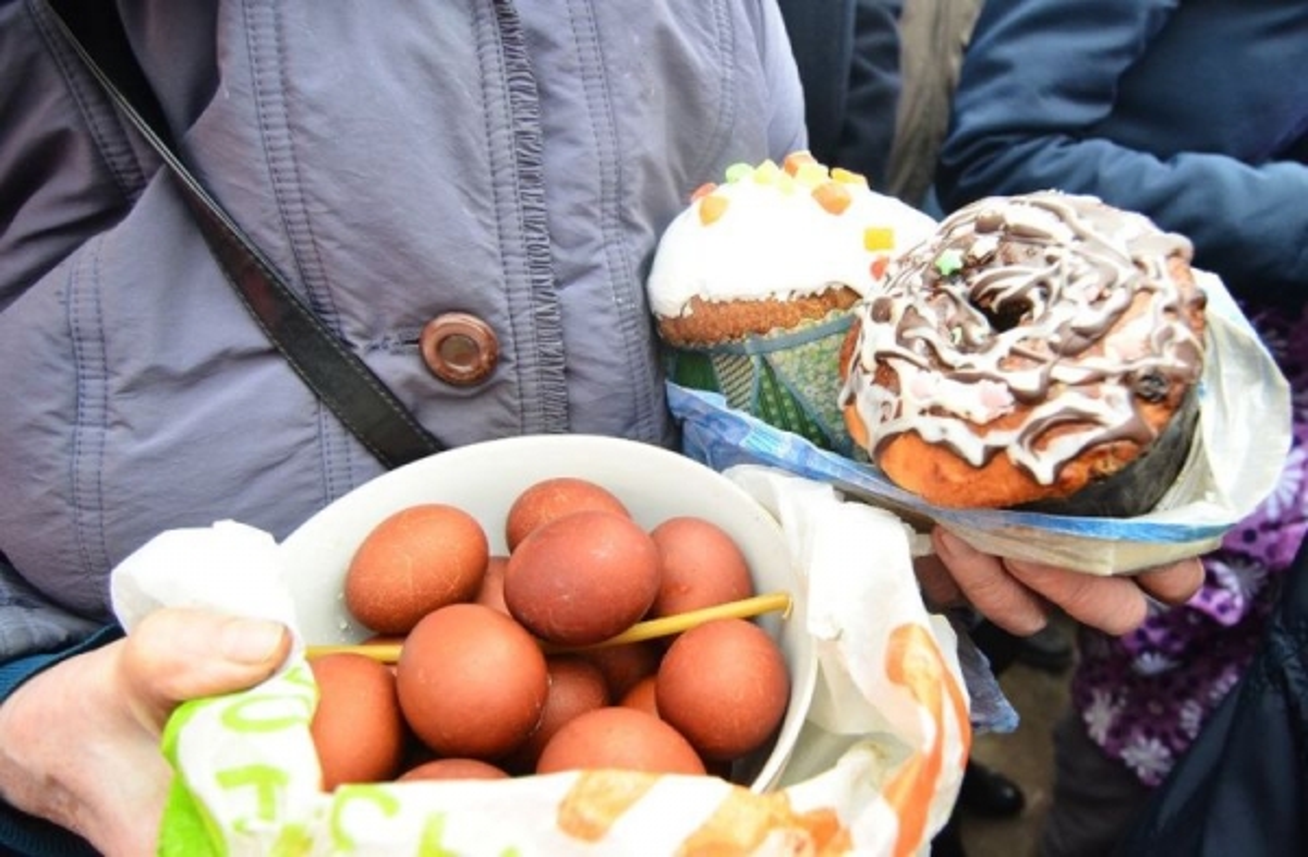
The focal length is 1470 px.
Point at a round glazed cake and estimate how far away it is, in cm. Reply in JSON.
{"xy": [1032, 358], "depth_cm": 52.1}
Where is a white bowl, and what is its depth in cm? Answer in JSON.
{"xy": [504, 483], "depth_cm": 59.0}
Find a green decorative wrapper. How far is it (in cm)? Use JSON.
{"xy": [777, 378], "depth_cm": 59.7}
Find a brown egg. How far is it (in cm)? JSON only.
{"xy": [620, 744], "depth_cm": 49.3}
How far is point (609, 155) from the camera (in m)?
0.582
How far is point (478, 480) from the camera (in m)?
0.587
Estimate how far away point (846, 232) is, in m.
0.595
